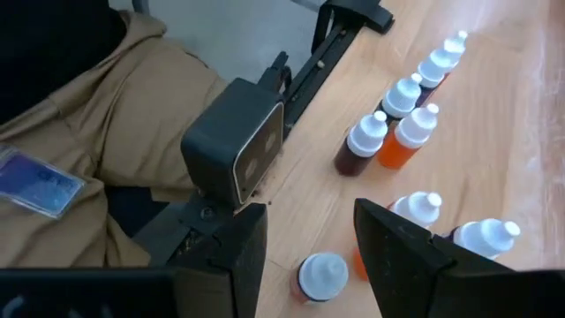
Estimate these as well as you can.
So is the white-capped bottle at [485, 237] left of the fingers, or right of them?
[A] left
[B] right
B
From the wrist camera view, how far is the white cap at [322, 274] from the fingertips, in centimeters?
2.4 cm
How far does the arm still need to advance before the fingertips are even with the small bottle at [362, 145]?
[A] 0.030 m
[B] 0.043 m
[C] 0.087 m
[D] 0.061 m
B
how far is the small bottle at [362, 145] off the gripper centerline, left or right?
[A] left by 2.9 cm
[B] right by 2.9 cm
B
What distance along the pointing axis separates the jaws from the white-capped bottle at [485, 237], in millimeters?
6 mm
